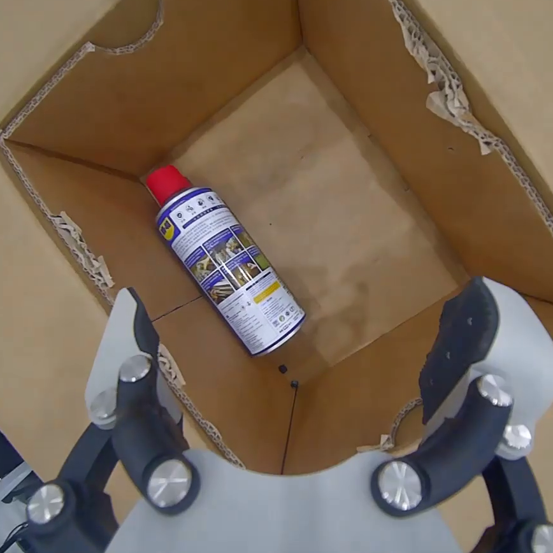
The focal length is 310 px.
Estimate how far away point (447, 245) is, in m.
0.301
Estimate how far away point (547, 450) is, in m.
0.166
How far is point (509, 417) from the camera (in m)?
0.065
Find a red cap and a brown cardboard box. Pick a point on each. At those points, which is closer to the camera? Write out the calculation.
Red cap: at (169, 183), depth ≈ 27.5 cm
Brown cardboard box: at (474, 109), depth ≈ 15.1 cm
Depths: 15.1 < 27.5
Closer: brown cardboard box
